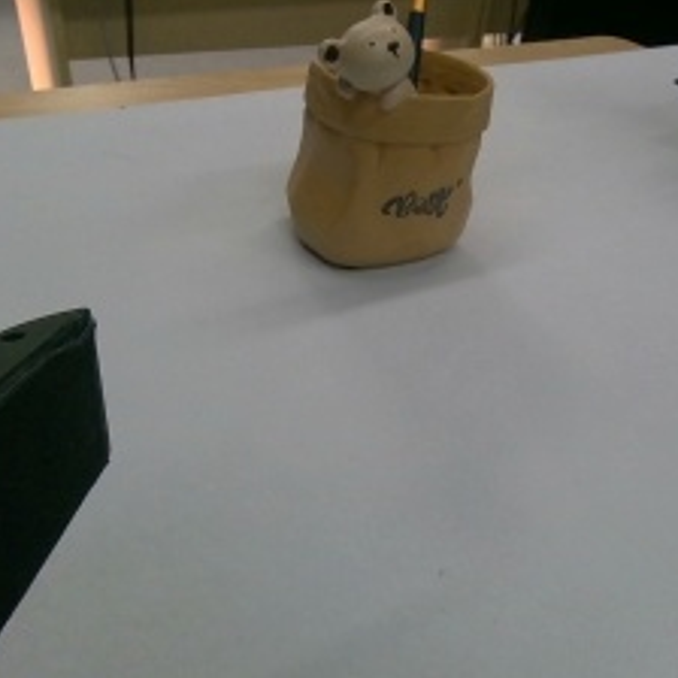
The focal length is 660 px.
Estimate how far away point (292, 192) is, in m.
0.291
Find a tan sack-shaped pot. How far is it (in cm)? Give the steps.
Pixel: (379, 177)
Endpoints: (302, 143), (471, 174)
Apparent span = sqrt((471 - 302)**2 + (174 - 143)**2) = 172 px
Actual span ~ 7.3 cm
Depth = focal length * actual span / apparent span = 660 * 7.3 / 172 = 28.0 cm
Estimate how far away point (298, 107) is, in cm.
43.2
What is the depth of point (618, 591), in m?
0.180
